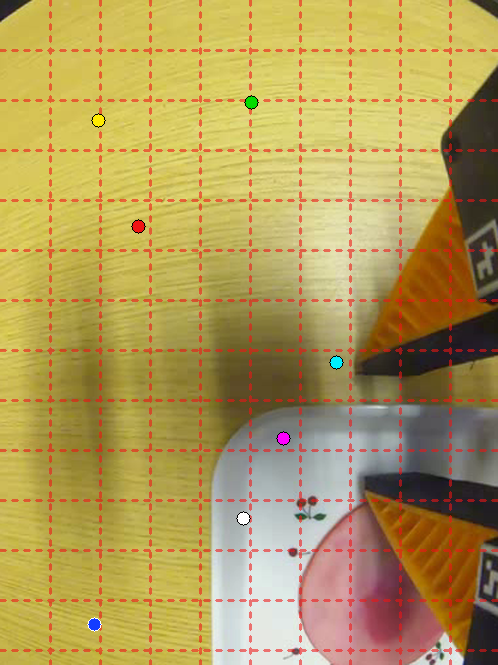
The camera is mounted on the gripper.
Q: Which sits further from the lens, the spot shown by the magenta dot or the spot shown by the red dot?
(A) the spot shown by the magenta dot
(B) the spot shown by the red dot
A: B
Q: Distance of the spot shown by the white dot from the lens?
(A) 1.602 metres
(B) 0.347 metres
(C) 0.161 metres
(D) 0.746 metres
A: C
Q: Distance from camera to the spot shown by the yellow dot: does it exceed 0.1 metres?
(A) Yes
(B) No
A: A
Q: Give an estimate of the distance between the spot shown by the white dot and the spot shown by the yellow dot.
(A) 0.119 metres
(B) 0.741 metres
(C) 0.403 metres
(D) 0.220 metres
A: D
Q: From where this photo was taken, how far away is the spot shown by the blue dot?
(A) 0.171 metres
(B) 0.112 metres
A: A
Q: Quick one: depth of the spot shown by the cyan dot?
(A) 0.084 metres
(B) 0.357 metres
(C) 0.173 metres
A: C
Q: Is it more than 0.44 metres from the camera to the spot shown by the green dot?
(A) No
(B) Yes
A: A
